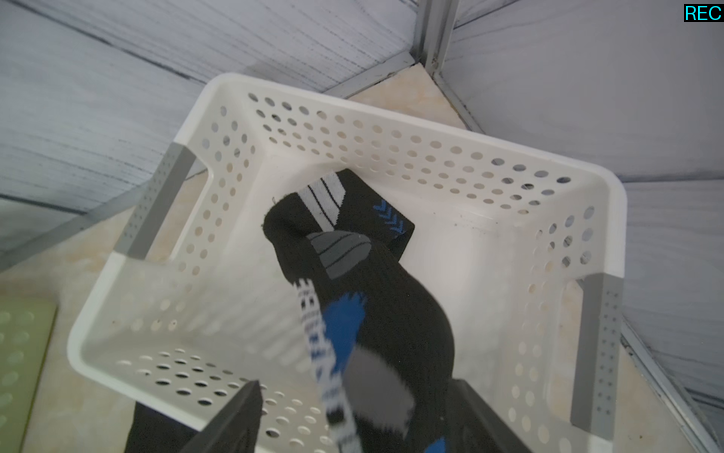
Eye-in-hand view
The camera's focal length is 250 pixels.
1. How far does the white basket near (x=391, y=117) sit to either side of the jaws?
0.9 in right
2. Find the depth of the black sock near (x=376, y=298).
6.3 in
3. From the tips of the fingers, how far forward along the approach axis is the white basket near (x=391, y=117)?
5.2 in
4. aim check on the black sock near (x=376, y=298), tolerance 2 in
yes
